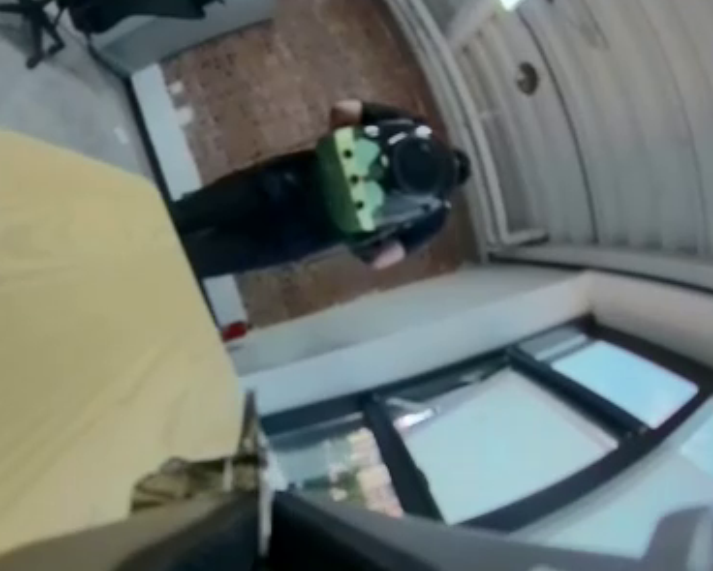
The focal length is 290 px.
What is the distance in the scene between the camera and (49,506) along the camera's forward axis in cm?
9.1

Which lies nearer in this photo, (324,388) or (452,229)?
(324,388)

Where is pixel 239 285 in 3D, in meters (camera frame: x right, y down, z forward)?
(-1.350, -0.033, 3.254)

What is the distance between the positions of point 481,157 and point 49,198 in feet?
12.167

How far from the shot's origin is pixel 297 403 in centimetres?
182.0

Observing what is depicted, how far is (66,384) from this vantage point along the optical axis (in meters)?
0.160

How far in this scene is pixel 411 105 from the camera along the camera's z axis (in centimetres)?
360.6

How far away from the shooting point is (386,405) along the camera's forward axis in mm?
1860

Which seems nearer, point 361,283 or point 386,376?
point 386,376

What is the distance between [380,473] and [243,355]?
4.888 feet

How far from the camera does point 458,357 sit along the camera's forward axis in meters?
2.078

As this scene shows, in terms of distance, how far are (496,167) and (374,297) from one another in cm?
233.4

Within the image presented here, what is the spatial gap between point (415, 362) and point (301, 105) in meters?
3.085

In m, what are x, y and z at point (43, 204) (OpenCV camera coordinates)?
(-0.309, -0.108, 0.195)

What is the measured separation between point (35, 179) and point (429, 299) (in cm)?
269.7

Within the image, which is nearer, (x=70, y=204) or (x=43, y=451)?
(x=43, y=451)

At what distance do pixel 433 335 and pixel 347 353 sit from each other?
0.594m

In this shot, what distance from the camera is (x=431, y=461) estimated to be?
139.9 cm

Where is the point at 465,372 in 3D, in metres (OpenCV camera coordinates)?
(0.788, 0.579, 2.044)

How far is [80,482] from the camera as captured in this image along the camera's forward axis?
5.08 inches

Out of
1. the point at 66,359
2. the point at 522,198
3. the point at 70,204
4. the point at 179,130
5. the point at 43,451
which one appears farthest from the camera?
the point at 522,198

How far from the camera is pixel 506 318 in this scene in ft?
7.088

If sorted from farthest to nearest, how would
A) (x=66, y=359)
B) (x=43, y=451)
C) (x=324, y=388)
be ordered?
(x=324, y=388), (x=66, y=359), (x=43, y=451)
